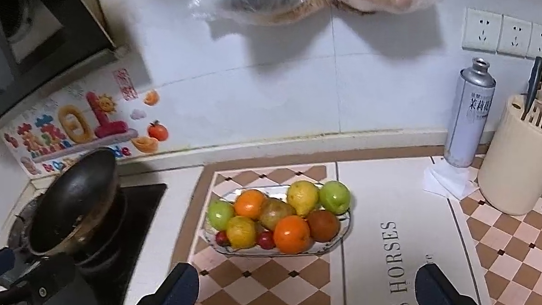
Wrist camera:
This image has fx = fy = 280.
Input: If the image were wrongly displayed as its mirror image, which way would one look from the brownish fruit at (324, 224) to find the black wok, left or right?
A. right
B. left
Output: A
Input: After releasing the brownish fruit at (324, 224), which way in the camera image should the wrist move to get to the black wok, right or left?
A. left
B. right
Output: A
